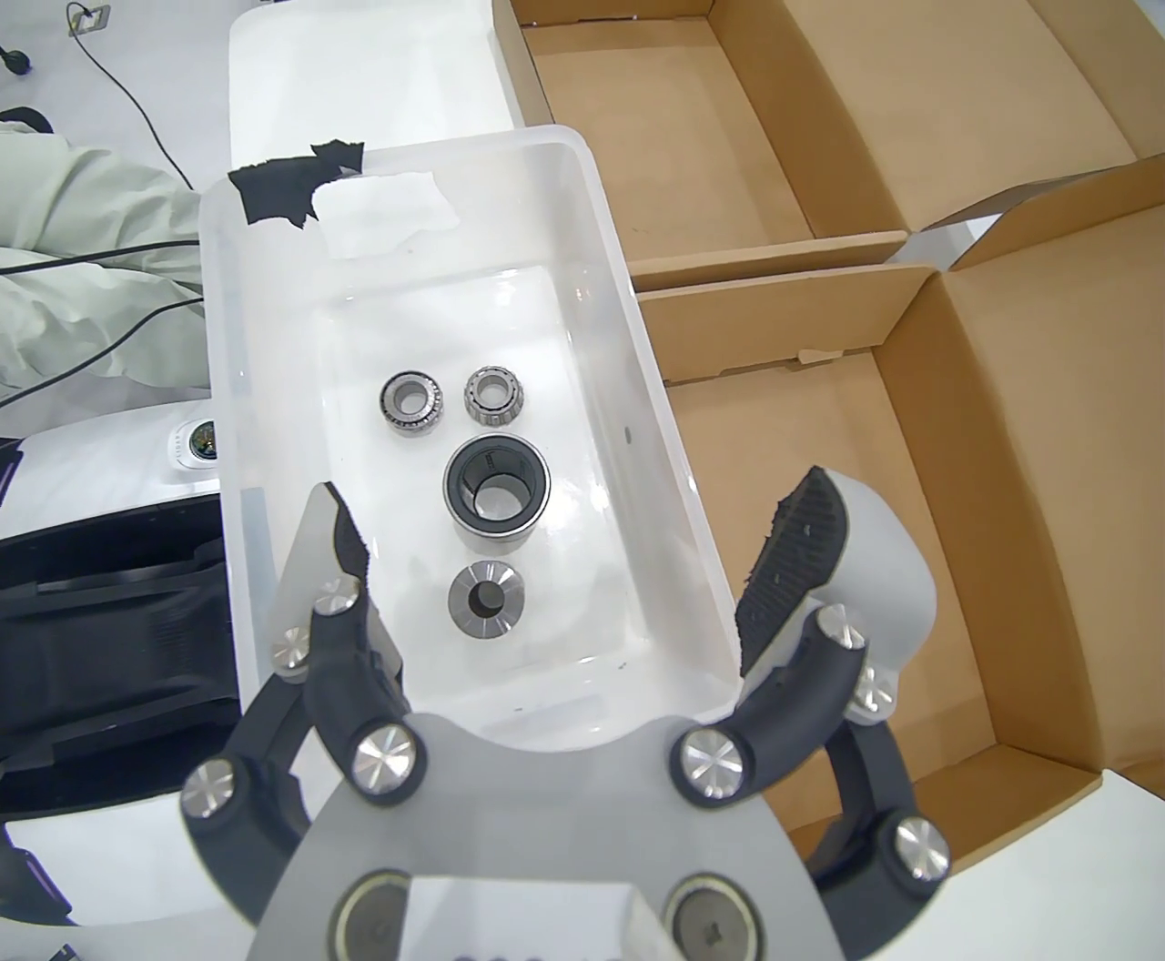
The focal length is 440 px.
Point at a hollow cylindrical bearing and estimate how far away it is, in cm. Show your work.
Pixel: (495, 395)
Edge pixels: (464, 396), (523, 396)
Size in pixels = 523 - 464 = 59 px
True size ~ 3.7 cm
Depth = focal length * true size / size in pixels = 440 * 3.7 / 59 = 27.6 cm
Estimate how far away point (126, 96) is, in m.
0.999
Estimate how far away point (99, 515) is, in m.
0.453
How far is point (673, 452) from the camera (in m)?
0.192
